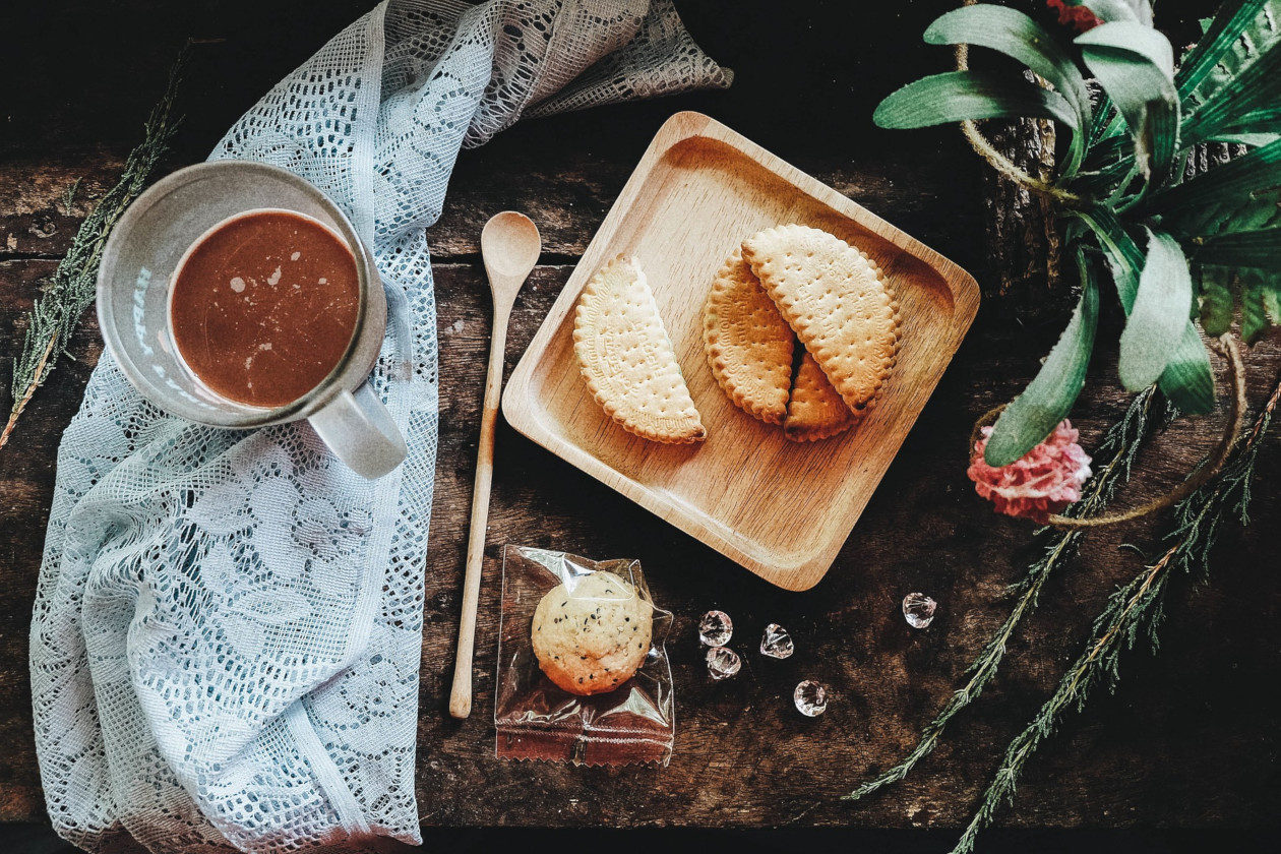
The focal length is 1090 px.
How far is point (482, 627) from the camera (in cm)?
40.1
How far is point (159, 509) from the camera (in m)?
0.37
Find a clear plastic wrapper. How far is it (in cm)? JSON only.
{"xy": [560, 710], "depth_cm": 39.8}
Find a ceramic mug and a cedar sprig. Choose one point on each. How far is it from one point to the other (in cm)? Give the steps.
Ceramic mug: pixel (148, 309), depth ≈ 34.3 cm
Cedar sprig: pixel (1035, 578), depth ≈ 40.2 cm
Offset across the image ≈ 31.5 cm
Depth offset = 40.2 − 34.3 = 5.9 cm
Distance = √(offset across the image² + depth offset²) = √(31.5² + 5.9²) = 32.0 cm
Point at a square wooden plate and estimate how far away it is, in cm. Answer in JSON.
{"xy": [737, 450], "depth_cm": 40.2}
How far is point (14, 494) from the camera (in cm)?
39.9
